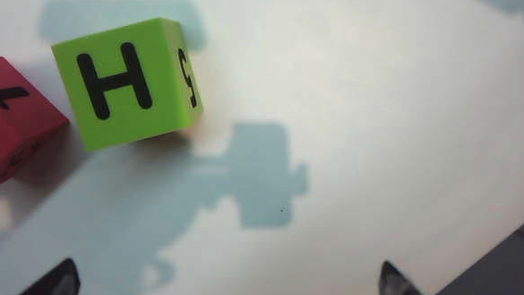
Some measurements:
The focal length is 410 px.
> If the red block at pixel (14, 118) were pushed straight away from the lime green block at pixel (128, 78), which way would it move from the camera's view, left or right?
Left.
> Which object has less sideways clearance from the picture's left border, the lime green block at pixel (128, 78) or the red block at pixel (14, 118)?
The red block.
